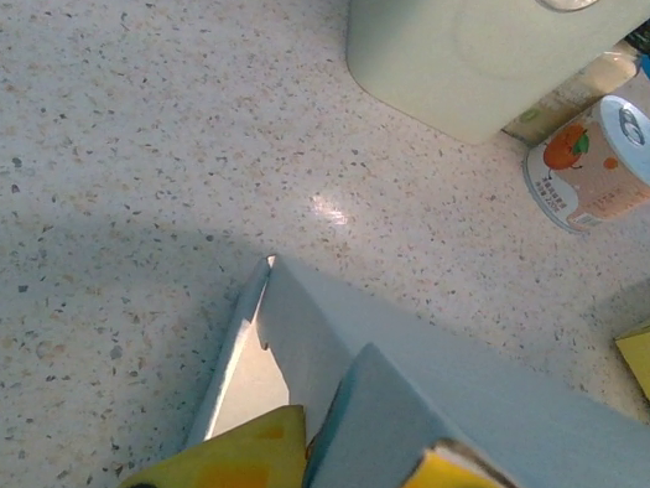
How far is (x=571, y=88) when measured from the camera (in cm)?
33.4

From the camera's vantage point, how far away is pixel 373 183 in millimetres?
276

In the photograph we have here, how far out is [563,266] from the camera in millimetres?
335

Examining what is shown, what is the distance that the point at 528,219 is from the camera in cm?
33.8

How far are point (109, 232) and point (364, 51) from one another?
0.194m

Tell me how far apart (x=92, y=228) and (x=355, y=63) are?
19.7cm

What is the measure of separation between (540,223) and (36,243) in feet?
1.017

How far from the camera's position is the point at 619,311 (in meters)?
0.345

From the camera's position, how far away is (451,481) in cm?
6.4

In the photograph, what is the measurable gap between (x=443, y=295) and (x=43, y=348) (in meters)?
0.193

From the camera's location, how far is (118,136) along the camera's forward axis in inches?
8.17

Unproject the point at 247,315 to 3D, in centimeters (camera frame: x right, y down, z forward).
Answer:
(-3.2, 2.9, 19.7)

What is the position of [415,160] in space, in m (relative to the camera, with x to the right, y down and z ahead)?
(0.056, -0.052, 0.305)

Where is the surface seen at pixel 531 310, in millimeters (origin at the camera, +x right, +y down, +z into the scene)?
(125, 40, 297)

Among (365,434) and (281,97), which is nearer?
(365,434)

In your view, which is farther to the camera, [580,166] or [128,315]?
[580,166]

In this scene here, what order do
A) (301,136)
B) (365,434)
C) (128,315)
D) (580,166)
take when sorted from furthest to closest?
(580,166)
(301,136)
(128,315)
(365,434)

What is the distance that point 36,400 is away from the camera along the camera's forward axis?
0.490 feet

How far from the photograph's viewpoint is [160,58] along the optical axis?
0.239m

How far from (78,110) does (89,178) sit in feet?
0.113

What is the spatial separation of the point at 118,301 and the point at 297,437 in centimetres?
12.5

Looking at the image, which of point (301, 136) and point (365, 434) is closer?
point (365, 434)

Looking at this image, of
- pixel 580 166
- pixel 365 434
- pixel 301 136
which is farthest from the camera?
pixel 580 166
